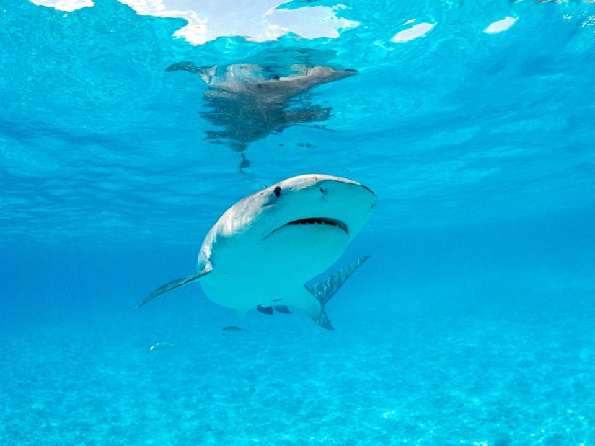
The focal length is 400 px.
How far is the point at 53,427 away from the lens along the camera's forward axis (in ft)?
38.2

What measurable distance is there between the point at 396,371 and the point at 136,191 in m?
18.0

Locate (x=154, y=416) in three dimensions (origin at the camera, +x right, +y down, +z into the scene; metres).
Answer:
(-4.41, 5.98, 12.40)

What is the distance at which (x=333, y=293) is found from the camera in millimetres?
7586

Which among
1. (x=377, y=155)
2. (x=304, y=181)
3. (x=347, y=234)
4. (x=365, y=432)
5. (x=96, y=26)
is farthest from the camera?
(x=377, y=155)

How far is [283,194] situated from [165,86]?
32.1 feet

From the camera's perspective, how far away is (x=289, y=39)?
9.22 meters

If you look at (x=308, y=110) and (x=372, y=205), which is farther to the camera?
(x=308, y=110)

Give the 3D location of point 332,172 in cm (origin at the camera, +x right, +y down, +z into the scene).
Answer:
(201, -290, 2303)

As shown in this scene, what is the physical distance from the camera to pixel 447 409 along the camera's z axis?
11.2 meters

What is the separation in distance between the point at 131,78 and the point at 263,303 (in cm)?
786

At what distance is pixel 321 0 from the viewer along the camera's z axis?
816 centimetres

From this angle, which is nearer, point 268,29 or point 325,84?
point 268,29

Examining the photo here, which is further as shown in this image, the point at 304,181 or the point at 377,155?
the point at 377,155

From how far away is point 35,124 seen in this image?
13734 millimetres

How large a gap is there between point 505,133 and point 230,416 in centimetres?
1697

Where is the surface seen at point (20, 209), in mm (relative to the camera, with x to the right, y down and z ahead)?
(-18870, -951, 27391)

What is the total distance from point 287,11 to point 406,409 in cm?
1093

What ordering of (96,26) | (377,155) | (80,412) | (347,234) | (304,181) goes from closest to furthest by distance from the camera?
(304,181) < (347,234) < (96,26) < (80,412) < (377,155)

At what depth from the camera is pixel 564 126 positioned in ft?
61.9

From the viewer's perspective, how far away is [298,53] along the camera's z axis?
9773 millimetres

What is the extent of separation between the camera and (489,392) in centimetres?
1213

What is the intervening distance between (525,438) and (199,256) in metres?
8.42
